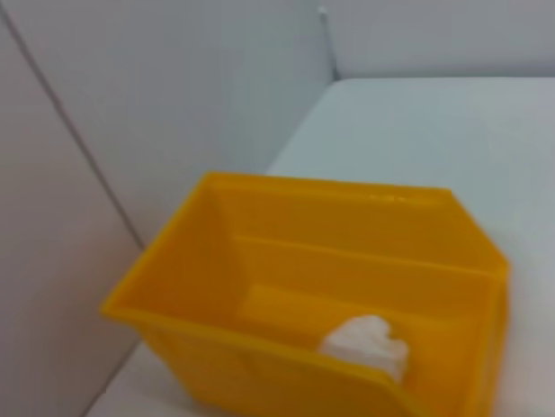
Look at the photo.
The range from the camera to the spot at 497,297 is 34 centimeters.
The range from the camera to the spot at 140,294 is 35 centimeters.
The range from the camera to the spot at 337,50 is 70 centimeters.
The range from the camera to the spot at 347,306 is 44 centimeters.
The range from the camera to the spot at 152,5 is 44 centimeters.
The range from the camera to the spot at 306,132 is 65 centimeters.
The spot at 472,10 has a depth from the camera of 61 centimeters.
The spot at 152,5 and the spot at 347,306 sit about 29 centimeters from each other.
